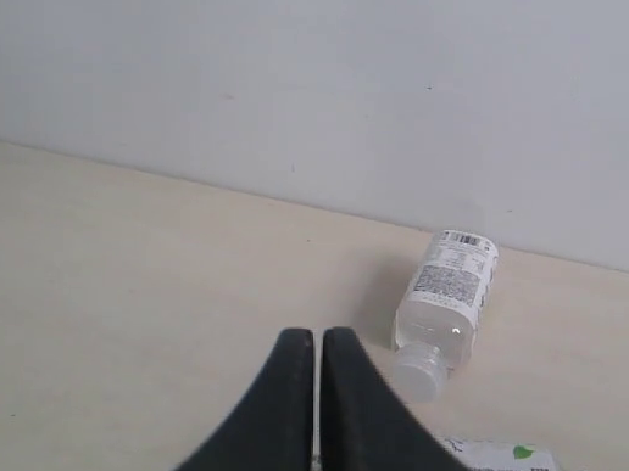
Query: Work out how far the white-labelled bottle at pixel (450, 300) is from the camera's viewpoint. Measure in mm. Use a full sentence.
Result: In this image, the depth of the white-labelled bottle at pixel (450, 300) is roughly 475 mm.
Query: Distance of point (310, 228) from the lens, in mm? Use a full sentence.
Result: Looking through the camera, point (310, 228) is about 682 mm away.
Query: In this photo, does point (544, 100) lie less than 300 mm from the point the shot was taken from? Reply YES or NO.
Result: NO
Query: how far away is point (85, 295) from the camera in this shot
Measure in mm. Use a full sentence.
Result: The distance from the camera to point (85, 295) is 588 mm.
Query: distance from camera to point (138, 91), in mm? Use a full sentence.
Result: Point (138, 91) lies at roughly 734 mm from the camera.
